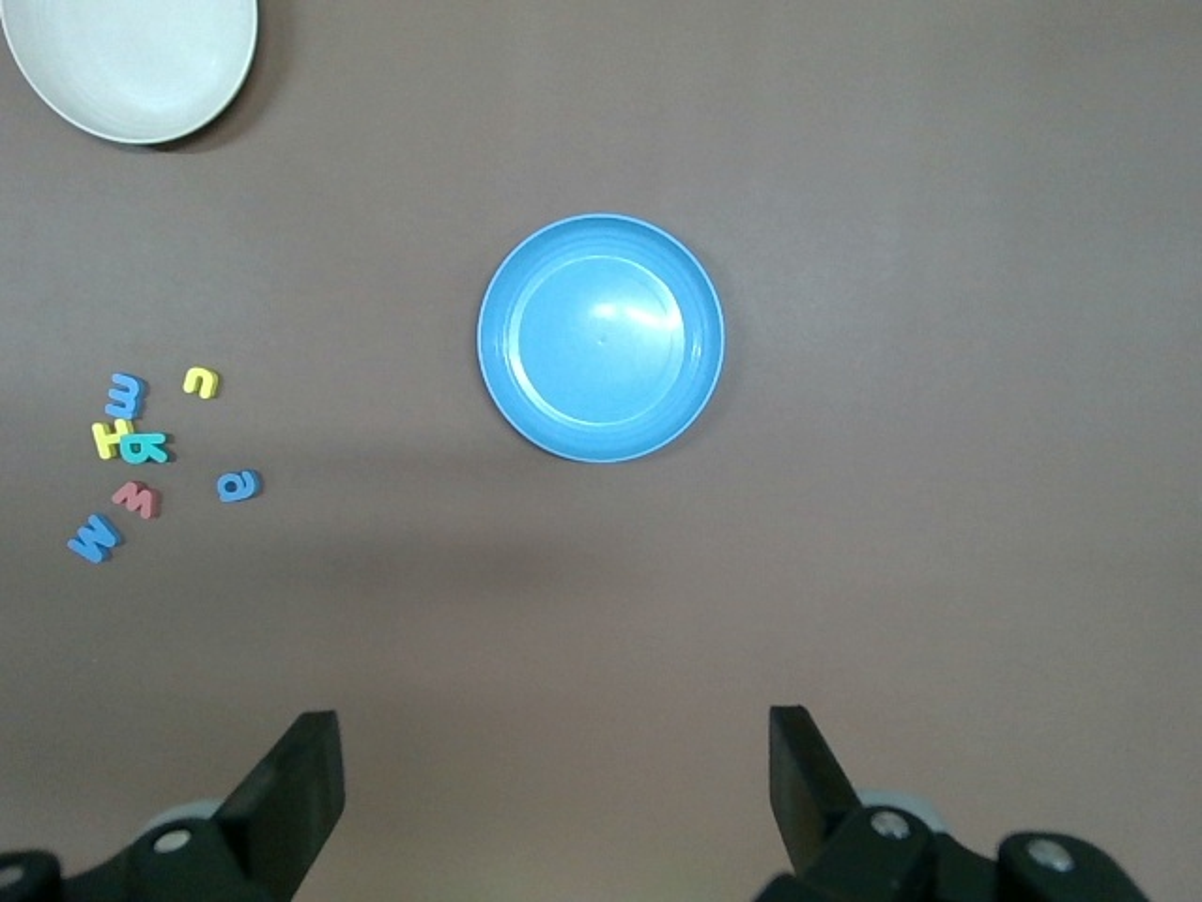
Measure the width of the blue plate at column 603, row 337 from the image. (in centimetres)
19.7 cm.

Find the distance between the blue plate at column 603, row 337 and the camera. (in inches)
23.7 in.

